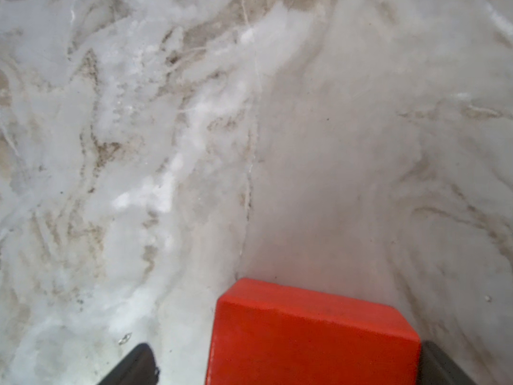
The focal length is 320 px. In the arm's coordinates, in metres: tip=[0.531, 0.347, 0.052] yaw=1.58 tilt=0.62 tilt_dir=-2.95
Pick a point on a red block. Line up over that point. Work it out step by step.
Red block: at (313, 356)
Spot straight below the gripper: (282, 359)
Error right in the picture ≈ 0.009 m
Error up in the picture ≈ 0.002 m
Picture right, in the arm's axes = (cos(yaw), sin(yaw)) = (cos(1.58), sin(1.58)) = (-0.009, 1.000)
Picture up, in the arm's axes = (-sin(yaw), cos(yaw)) = (-1.000, -0.009)
Move = error right × picture right + error up × picture up = 0.009 × (-0.009, 1.000) + 0.002 × (-1.000, -0.009) = (-0.002, 0.009) m
Target = tip + move = (0.531, 0.347) + (-0.002, 0.009) = (0.529, 0.356) m
Length of the move = √((-0.002)² + 0.009²) = 0.009 m
Already lined up (within 0.02 m)? 0.009 < 0.02, so yes
